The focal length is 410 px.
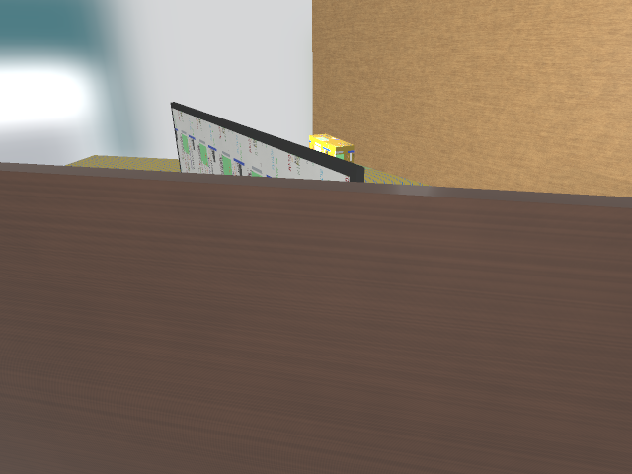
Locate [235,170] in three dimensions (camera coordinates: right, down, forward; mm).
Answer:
(-104, -86, 524)

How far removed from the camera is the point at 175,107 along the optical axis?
27.02 inches

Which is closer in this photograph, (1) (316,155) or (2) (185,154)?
(1) (316,155)

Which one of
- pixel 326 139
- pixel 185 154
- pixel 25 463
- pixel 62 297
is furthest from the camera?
pixel 326 139

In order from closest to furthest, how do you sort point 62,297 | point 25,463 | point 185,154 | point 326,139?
point 62,297, point 25,463, point 185,154, point 326,139

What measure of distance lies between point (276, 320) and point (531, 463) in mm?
223

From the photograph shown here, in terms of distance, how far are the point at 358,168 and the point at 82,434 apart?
0.378 meters

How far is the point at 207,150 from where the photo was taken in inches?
23.50

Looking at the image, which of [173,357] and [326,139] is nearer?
[173,357]

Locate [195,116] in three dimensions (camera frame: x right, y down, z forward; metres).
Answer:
(-0.182, -0.182, 0.610)

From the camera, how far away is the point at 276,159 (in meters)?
0.423

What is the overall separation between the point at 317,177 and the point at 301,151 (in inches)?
1.28

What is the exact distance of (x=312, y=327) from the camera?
29.5 cm

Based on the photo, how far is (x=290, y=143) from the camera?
395 mm

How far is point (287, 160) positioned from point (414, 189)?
181 mm

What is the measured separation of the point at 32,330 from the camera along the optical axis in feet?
1.168

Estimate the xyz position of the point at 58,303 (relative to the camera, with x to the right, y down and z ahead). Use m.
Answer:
(-0.212, 0.055, 0.336)

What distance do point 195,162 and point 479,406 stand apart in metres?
0.544

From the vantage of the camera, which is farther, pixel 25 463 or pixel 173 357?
pixel 25 463

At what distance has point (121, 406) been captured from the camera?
376 mm

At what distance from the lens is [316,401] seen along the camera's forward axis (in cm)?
32.5

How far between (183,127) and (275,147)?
1.061 feet

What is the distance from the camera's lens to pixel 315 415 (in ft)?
1.088
